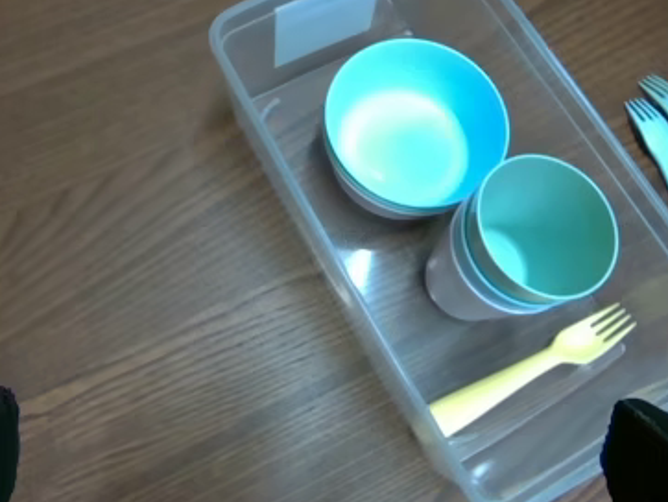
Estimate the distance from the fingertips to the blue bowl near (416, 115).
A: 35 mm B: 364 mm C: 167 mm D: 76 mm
B
